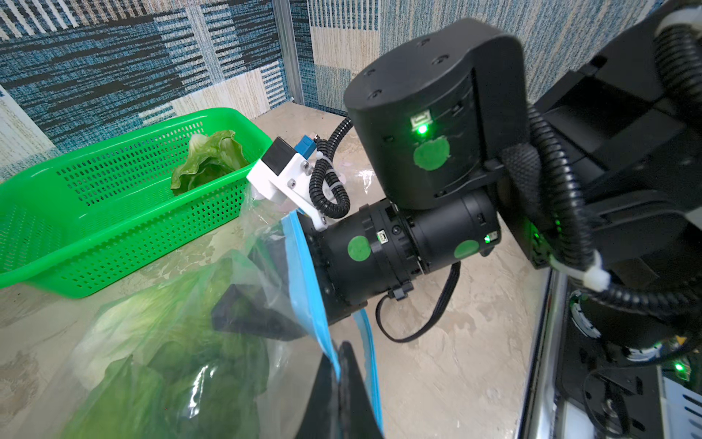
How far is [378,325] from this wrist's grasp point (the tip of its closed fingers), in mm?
207

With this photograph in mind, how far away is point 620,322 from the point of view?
0.768 ft

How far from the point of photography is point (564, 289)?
0.296 metres

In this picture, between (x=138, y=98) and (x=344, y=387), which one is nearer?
(x=344, y=387)

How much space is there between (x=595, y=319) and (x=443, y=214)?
25.8cm

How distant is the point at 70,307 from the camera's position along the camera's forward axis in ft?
1.063

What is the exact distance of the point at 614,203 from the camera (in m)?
0.106

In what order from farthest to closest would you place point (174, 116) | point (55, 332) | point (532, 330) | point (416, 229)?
point (174, 116) → point (55, 332) → point (532, 330) → point (416, 229)

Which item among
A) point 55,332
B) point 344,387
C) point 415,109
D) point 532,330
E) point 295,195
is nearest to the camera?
point 344,387

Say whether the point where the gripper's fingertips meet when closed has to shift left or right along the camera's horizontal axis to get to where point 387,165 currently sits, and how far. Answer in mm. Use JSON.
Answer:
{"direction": "right", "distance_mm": 22}

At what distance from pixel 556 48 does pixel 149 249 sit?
2.239 ft

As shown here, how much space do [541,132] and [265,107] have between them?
2.491 ft

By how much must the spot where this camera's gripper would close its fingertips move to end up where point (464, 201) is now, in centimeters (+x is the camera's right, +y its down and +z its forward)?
(6.8, -5.6, 3.9)

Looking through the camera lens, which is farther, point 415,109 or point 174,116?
point 174,116

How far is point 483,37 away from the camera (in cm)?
8.8

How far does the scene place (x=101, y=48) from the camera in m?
0.438

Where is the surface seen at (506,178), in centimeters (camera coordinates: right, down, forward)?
(8.4, -1.6, 12.4)

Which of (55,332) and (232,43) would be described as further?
(232,43)

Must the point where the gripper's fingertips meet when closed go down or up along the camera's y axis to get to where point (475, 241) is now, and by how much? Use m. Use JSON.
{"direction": "up", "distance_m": 0.036}

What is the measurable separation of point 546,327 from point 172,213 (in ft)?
1.556

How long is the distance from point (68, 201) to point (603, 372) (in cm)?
76.1

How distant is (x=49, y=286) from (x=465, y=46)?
458 mm

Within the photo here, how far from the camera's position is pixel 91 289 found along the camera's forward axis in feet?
1.067

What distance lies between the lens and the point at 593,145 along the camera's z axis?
4.53 inches

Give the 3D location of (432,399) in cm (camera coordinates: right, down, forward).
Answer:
(8.9, 16.7, 23.4)

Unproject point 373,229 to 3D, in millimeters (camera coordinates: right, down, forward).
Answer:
(21, 9, 148)

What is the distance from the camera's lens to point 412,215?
0.462 feet
